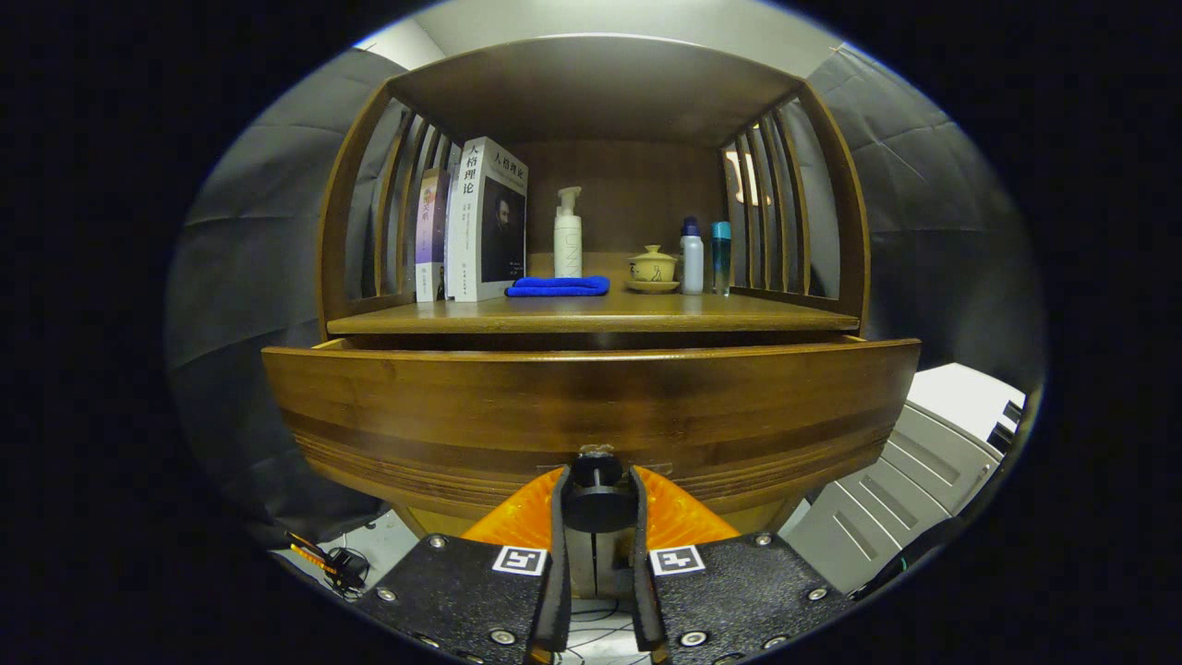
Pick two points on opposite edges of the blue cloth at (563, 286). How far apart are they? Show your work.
Actual size: about 14.2 cm
Opposite edges: (509, 287), (608, 286)
Size in pixels = sqrt((608 - 509)^2 + (287 - 286)^2) = 99 px
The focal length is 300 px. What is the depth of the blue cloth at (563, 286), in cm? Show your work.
Distance from the camera = focal length * actual size / size in pixels = 300 * 14.2 / 99 = 43.0 cm
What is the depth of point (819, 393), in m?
0.150
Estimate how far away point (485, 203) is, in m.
0.335
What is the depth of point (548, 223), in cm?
52.0
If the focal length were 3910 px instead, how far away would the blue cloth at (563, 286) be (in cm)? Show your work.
Distance from the camera = focal length * actual size / size in pixels = 3910 * 14.2 / 99 = 560.8 cm
